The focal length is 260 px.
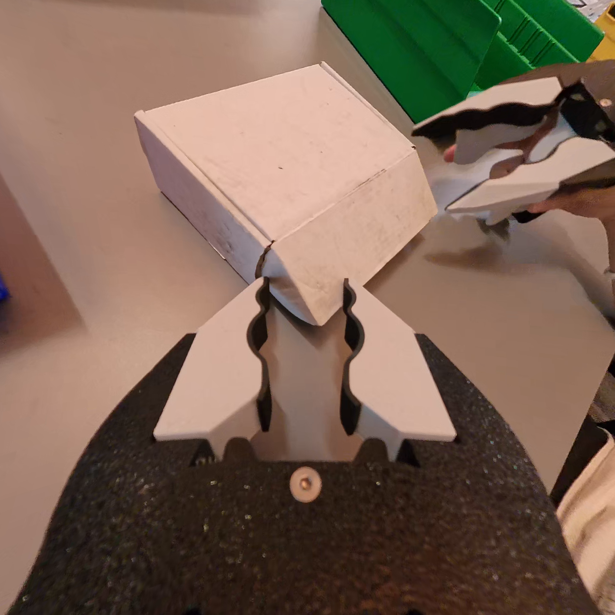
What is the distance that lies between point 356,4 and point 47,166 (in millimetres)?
385

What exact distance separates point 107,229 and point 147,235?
0.91 inches

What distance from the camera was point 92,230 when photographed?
0.162m

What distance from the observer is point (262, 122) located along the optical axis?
0.525 feet

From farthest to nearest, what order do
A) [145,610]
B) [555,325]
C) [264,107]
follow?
[555,325] > [264,107] > [145,610]

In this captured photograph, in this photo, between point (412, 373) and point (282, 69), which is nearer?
point (412, 373)

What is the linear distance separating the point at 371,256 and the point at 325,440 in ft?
0.382

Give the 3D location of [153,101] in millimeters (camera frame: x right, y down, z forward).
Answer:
(-128, -173, 216)

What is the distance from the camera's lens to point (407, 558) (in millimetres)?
41

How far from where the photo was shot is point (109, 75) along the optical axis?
0.700 feet

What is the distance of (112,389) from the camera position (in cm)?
13.4

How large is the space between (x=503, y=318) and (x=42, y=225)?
1.131 feet

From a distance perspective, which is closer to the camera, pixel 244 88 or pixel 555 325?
pixel 244 88

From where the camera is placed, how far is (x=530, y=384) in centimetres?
20.7

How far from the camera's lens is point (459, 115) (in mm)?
195

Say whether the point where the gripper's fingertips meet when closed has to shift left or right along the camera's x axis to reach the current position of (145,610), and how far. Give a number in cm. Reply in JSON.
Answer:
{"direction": "left", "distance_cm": 2.3}

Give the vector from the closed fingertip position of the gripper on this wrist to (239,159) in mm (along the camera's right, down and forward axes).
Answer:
(-38, -68, -9)

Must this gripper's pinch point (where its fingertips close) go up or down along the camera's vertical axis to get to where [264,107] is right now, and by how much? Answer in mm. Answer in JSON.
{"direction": "up", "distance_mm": 114}

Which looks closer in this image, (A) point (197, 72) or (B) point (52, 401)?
(B) point (52, 401)

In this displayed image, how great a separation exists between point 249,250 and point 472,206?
155mm

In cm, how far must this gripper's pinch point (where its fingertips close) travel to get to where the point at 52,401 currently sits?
14.1

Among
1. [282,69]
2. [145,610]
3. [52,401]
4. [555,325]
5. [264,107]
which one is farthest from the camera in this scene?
[282,69]

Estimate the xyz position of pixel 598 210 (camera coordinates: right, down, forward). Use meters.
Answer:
(0.255, -0.085, 0.226)

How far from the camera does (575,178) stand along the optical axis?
0.537ft

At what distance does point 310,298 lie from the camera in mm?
141

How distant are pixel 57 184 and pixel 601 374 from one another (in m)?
0.453

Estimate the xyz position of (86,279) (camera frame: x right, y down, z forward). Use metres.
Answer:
(-0.129, -0.016, 0.151)
